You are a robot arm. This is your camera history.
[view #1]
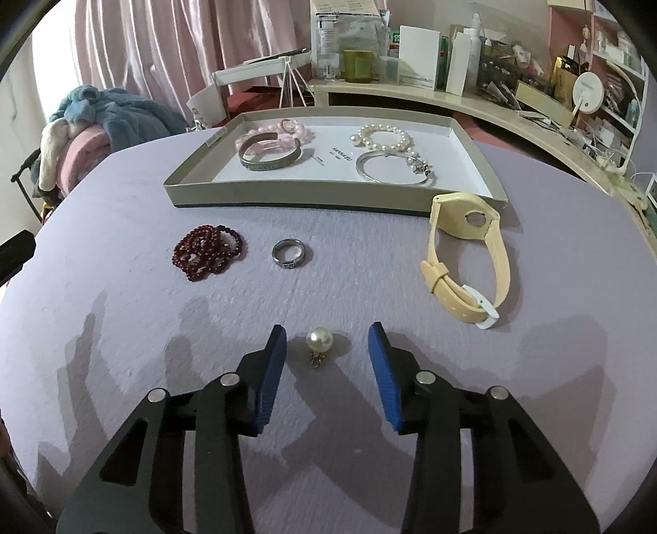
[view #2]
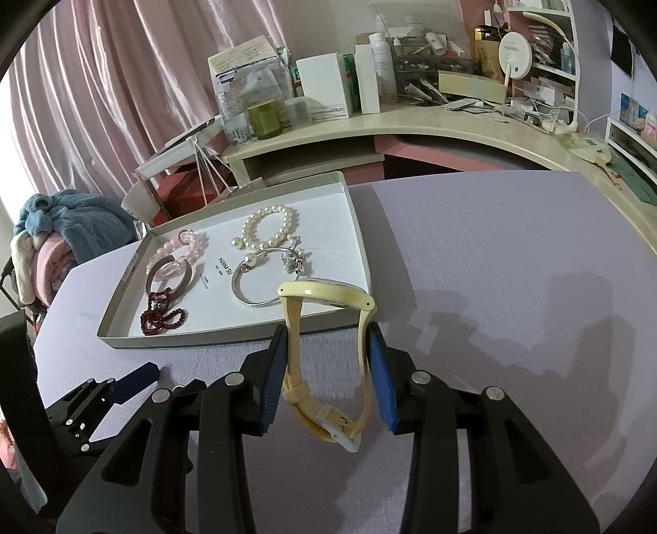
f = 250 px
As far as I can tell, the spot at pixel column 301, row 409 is 0.106 metres from the camera.
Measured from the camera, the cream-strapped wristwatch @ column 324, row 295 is 0.111 metres away.
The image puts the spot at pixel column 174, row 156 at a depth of 0.499 metres.
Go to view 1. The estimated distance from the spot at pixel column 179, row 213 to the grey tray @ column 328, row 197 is 0.145 metres.
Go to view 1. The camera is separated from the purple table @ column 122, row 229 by 0.205 metres.
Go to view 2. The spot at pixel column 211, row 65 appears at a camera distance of 0.512 metres.
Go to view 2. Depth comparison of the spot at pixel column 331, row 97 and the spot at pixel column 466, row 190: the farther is the spot at pixel column 331, row 97.
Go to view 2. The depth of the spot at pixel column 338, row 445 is 0.123 metres.
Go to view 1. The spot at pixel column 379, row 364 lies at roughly 0.096 metres from the camera.
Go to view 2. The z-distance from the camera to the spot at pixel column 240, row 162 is 0.558 metres.
